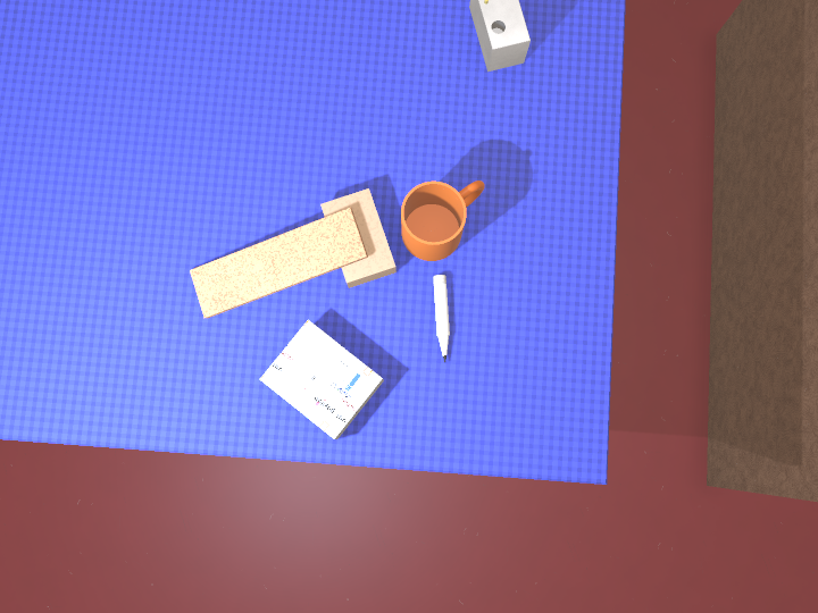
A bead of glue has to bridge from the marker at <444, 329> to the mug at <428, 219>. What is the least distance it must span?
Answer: 0.7 inches
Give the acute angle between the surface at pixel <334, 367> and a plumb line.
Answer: 90 degrees
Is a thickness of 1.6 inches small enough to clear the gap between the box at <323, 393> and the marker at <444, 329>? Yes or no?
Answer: yes
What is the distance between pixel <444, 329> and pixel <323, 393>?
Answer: 6.1 inches
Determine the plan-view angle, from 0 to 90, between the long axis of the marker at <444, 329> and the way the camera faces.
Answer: 4 degrees
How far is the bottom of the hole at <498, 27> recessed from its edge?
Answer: 0.7 inches
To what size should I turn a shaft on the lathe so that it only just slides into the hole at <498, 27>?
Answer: 0.6 inches
